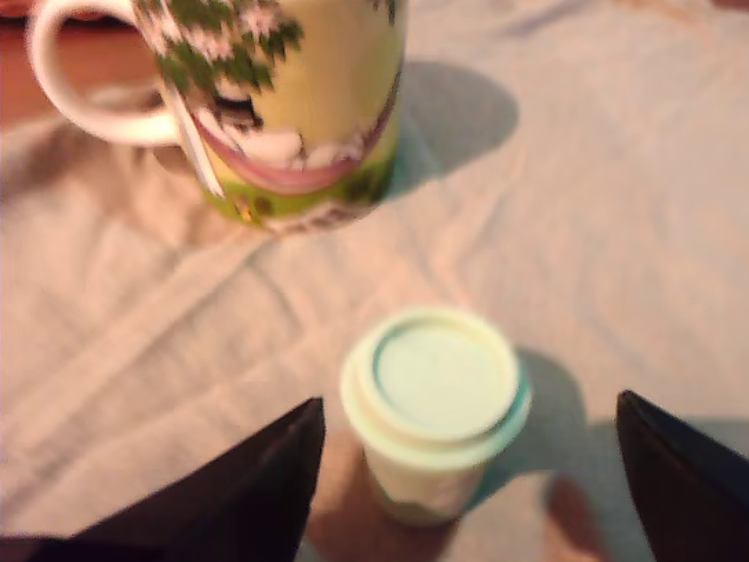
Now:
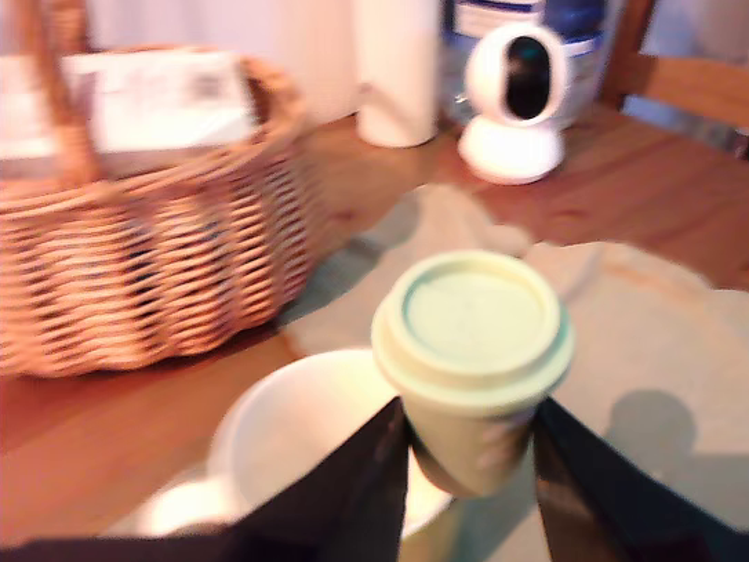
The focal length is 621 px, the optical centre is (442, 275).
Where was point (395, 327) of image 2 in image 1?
moved
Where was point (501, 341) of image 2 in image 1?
moved
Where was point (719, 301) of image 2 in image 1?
[727, 22]
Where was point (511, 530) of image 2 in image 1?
[468, 166]
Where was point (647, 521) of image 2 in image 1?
on the gripper
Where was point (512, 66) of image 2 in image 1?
out of view
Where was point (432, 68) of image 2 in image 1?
out of view
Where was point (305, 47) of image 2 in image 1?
out of view
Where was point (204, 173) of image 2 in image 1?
out of view
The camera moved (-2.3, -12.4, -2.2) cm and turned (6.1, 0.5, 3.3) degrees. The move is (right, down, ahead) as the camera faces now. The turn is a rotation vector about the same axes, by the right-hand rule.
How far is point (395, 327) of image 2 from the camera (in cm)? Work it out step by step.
Same point in image 1: it moved, so can't triangulate
Depth by eye ≈ 10.4 cm
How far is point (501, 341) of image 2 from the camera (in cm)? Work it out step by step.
Same point in image 1: it moved, so can't triangulate
Depth by eye ≈ 10.4 cm
